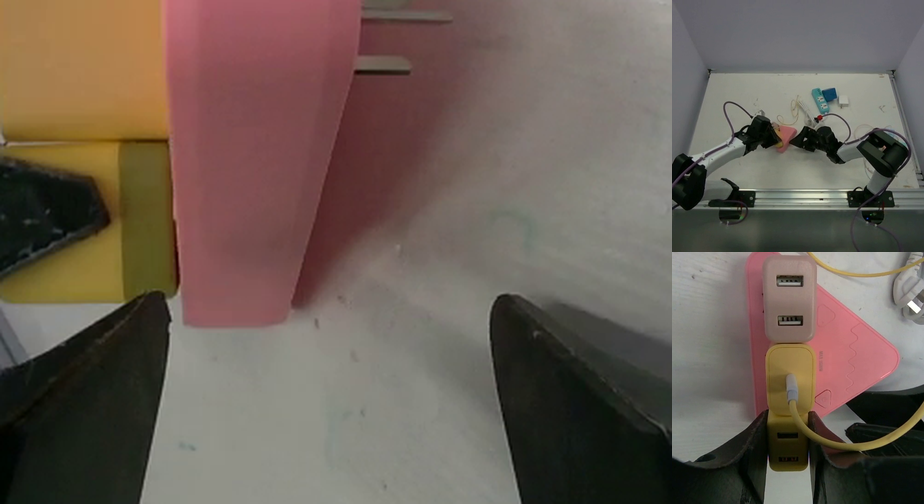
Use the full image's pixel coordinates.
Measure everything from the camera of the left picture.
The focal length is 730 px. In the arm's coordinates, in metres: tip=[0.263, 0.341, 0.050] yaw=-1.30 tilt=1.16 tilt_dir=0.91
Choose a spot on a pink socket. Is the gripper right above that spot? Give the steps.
Pink socket: at (256, 49)
Where the gripper would land: (457, 297)
Offset right in the picture ≈ 0.019 m (as if seen from straight overhead; perspective puts the point's pixel left of the landing spot)
Offset up in the picture ≈ 0.048 m
Picture right, in the arm's axes = (cos(yaw), sin(yaw)) = (cos(-1.30), sin(-1.30)) = (0.267, -0.964)
Picture up, in the arm's axes = (-sin(yaw), cos(yaw)) = (0.964, 0.267)
Move = offset right × picture right + offset up × picture up = 0.019 × (0.267, -0.964) + 0.048 × (0.964, 0.267) = (0.051, -0.005) m
Target = tip + move = (0.263, 0.341) + (0.051, -0.005) = (0.314, 0.336) m
Length of the move = √(0.051² + (-0.005)²) = 0.051 m
Lined up (within 0.02 m)? 0.051 ≥ 0.02, so no
